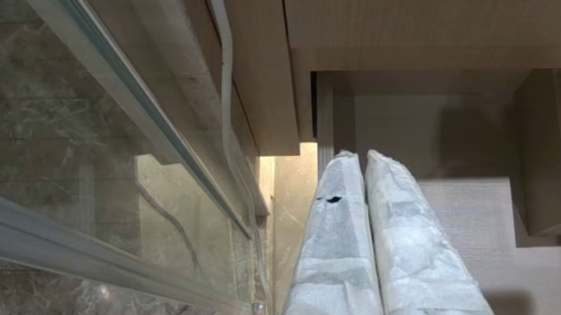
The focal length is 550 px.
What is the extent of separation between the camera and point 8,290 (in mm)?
851

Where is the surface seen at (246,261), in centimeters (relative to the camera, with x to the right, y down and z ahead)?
(-5.1, 15.5, 80.7)

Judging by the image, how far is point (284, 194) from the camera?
897mm

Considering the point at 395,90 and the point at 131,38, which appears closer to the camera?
the point at 131,38

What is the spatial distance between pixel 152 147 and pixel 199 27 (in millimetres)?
92

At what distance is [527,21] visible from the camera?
1.418 feet

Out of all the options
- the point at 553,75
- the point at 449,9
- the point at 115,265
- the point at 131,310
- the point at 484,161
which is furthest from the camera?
the point at 131,310

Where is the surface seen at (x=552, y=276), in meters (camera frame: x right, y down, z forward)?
(0.317, 0.138, 0.613)

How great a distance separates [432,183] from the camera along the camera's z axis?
0.651 m

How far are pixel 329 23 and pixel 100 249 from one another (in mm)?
251

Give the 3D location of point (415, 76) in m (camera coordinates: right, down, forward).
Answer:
(0.155, -0.093, 0.632)

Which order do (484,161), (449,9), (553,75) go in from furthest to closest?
1. (484,161)
2. (553,75)
3. (449,9)

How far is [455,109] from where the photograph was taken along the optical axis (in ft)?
2.225

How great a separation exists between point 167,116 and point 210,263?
204 mm

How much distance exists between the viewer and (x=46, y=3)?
0.829ft

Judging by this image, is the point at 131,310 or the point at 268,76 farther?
the point at 131,310

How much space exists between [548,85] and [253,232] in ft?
1.508

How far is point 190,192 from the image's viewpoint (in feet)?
1.654

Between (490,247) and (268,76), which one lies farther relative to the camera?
(490,247)

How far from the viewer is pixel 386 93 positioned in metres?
0.682

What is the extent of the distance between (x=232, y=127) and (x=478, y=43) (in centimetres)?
23.5

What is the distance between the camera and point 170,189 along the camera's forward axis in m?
0.448
